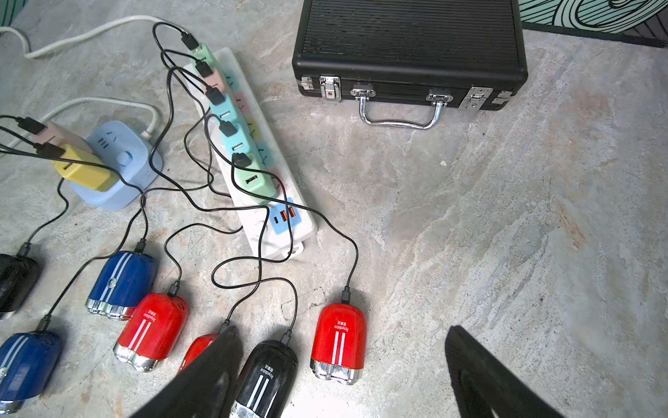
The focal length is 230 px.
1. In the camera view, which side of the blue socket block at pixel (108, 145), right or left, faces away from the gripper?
left
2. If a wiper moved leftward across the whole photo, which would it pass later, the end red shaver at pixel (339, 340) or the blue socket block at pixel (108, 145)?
the blue socket block
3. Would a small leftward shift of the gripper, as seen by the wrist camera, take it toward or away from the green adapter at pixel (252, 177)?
toward
